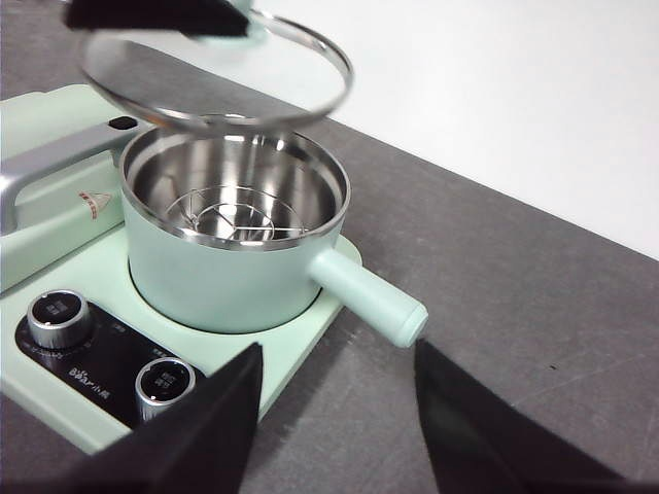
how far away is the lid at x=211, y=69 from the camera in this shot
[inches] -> About 32.0 inches.
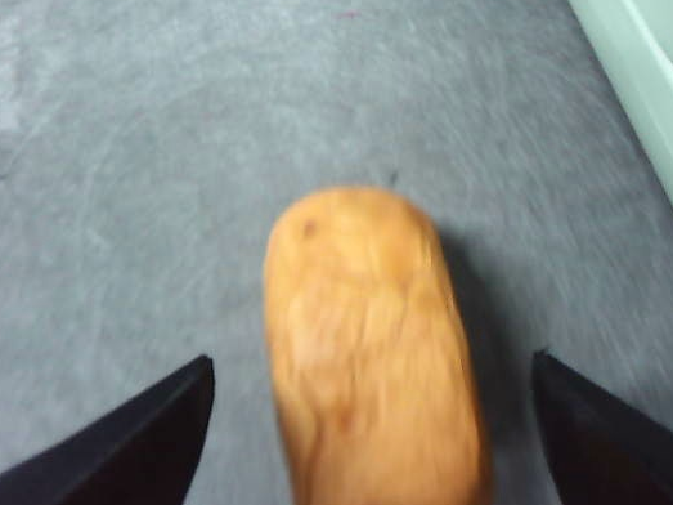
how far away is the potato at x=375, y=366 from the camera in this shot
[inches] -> About 4.9 inches.
